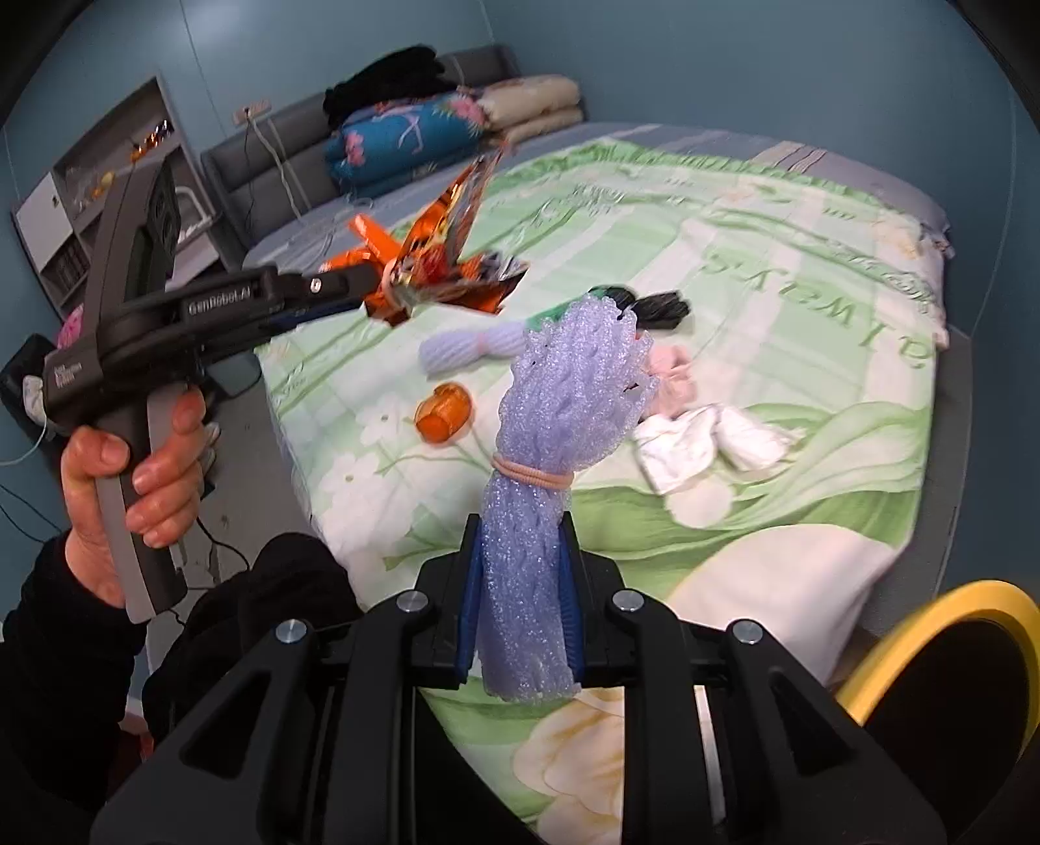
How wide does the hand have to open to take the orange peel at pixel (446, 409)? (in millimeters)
60 mm
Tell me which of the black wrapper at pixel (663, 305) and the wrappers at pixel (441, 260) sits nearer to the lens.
the wrappers
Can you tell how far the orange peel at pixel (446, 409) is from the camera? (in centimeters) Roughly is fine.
36 cm
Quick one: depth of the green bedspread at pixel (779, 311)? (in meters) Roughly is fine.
0.38 m
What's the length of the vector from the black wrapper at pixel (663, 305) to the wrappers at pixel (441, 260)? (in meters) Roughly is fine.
0.31 m
